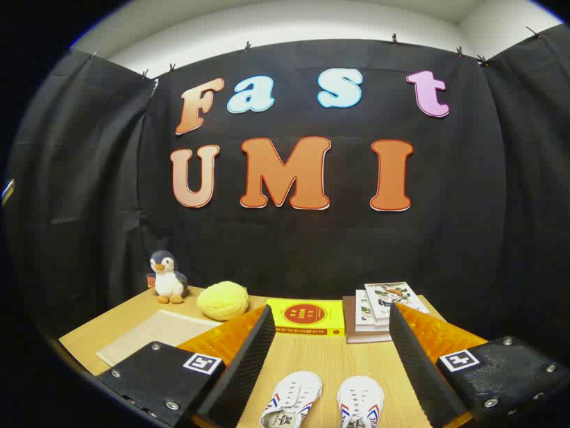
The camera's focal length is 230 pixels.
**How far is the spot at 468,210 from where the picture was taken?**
It's 66.7 cm away.

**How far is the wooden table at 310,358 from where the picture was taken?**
It's 43.6 cm away.

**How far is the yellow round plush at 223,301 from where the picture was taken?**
It's 61.8 cm away.

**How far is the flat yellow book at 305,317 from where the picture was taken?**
It's 58.8 cm away.

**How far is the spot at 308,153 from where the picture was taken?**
It's 83.8 cm away.

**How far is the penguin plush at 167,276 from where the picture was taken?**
It's 74.2 cm away.

